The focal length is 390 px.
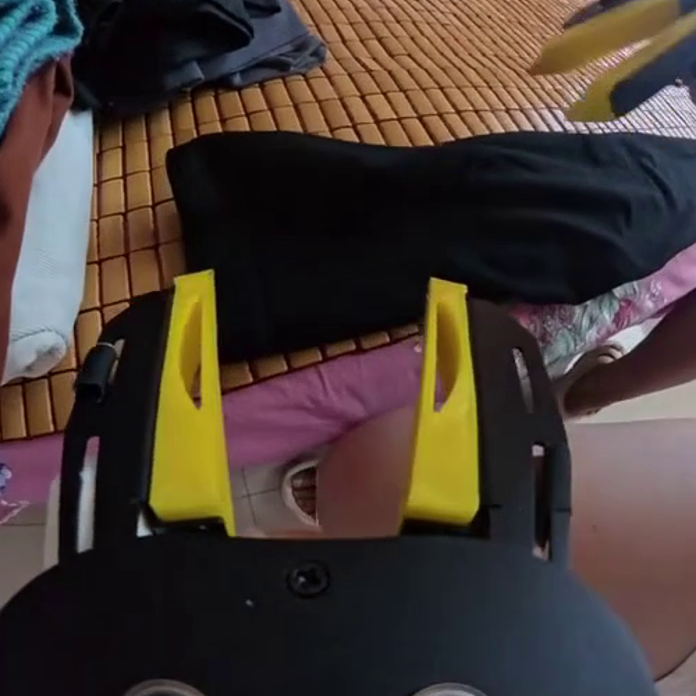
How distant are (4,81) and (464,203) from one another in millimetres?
352

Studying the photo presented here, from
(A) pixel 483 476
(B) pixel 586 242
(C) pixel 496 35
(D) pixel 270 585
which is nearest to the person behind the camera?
(D) pixel 270 585

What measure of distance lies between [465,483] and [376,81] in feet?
1.504

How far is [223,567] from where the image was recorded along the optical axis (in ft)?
0.174

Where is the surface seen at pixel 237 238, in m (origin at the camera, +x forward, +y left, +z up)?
(0.283, 0.085, 0.082)

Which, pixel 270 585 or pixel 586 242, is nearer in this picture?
pixel 270 585

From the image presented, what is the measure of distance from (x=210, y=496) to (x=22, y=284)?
0.224 metres

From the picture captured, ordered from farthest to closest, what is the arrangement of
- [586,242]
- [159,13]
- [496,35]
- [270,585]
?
1. [496,35]
2. [586,242]
3. [159,13]
4. [270,585]

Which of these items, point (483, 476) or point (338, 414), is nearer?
point (483, 476)

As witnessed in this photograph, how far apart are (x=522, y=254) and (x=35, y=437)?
42.8cm

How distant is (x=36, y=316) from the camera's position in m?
0.193

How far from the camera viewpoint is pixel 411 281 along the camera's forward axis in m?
0.296

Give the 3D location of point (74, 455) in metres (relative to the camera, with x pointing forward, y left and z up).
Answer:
(0.067, 0.054, -0.024)

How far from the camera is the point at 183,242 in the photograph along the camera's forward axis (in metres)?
0.296

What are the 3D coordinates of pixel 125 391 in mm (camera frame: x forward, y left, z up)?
(78, 48, -11)

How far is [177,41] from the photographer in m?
0.245

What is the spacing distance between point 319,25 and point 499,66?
0.885 feet

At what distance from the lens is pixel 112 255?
0.925 feet

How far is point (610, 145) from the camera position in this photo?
15.95 inches

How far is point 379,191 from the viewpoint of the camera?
0.307 meters

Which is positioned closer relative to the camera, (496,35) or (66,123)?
(66,123)

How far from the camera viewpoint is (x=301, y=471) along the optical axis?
0.768 metres

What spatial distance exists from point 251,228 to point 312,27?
0.361m
